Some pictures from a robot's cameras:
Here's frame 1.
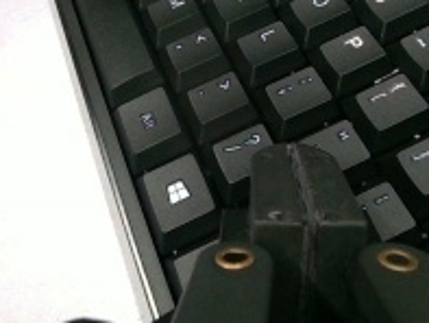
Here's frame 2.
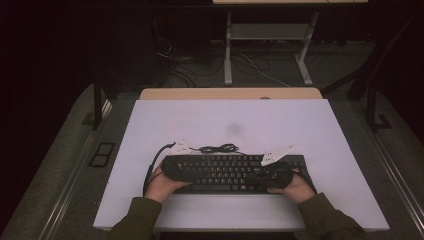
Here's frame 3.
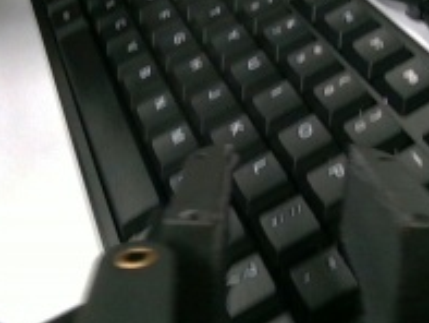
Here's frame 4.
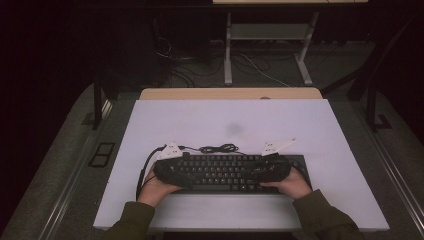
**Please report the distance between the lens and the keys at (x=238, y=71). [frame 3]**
17.6 cm

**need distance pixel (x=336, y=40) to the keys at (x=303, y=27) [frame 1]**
1.1 cm

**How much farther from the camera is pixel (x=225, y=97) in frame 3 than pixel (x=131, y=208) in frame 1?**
4.8 cm

